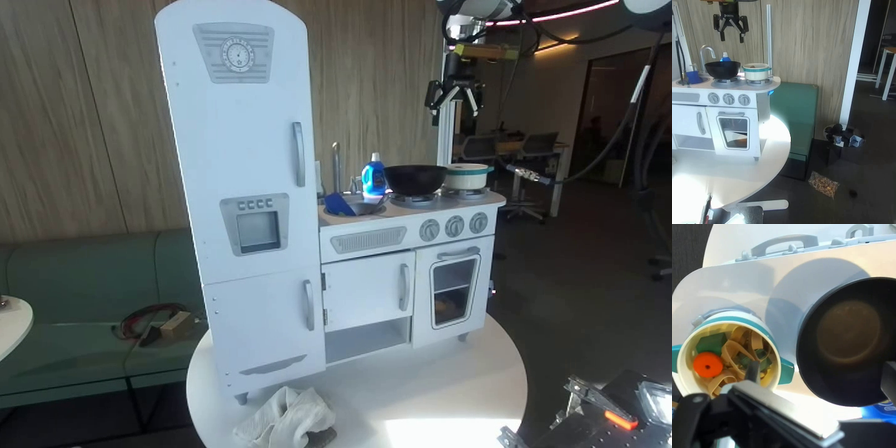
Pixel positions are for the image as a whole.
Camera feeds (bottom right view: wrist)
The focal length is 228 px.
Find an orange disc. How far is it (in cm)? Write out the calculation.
Pixel: (707, 361)
Edges: (693, 365), (723, 365)
Apparent span = 723 − 693 = 30 px
True span ≈ 3.8 cm
Depth = focal length × true span / apparent span = 228 × 3.8 / 30 = 28.9 cm
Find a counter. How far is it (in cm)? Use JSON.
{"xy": [722, 286], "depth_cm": 31.9}
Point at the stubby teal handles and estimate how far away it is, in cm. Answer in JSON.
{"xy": [786, 371], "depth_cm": 28.7}
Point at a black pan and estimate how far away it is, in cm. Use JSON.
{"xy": [867, 340], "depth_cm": 33.2}
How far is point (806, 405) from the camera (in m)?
0.417
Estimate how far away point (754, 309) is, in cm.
33.5
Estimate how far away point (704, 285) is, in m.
0.316
